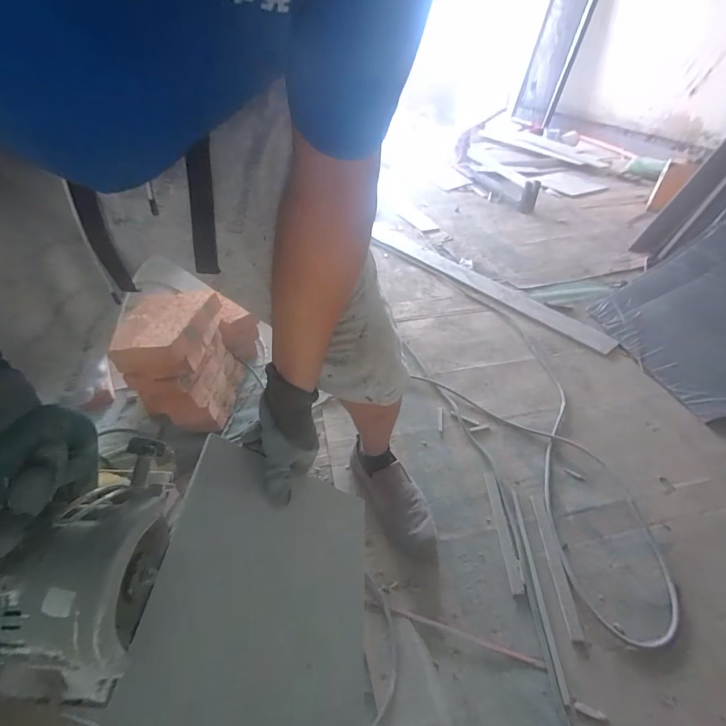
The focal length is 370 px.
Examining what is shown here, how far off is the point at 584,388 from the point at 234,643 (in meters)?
1.012

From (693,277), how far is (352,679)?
57.84 inches

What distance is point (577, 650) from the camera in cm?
61.1

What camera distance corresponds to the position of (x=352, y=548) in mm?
513

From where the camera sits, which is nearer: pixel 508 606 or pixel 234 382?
pixel 508 606

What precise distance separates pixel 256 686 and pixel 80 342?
1.642 ft

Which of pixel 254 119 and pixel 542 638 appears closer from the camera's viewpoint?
pixel 254 119

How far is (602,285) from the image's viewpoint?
146.7 cm

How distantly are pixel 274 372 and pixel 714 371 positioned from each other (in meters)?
1.391

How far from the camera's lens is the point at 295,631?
478mm

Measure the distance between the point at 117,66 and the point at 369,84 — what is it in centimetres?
16.6

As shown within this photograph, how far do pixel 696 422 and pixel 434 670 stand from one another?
0.917 meters

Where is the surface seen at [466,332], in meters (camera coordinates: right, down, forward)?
(0.347, -0.102, 1.244)

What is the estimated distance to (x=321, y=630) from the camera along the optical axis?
18.85 inches

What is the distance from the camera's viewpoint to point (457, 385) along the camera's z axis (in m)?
1.051

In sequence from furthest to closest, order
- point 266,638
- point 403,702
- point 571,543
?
1. point 571,543
2. point 403,702
3. point 266,638

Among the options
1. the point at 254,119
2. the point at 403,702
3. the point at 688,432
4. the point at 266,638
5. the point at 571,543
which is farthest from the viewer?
the point at 688,432

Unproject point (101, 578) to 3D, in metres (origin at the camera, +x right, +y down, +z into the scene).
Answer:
(-0.175, 0.144, 0.247)

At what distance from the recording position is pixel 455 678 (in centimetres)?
57.7

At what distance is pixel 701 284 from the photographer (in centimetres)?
121.8

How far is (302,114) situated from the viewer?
0.281 meters

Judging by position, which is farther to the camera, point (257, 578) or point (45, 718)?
point (45, 718)

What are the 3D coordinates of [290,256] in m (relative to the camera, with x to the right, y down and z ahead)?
(-0.071, -0.104, 0.361)
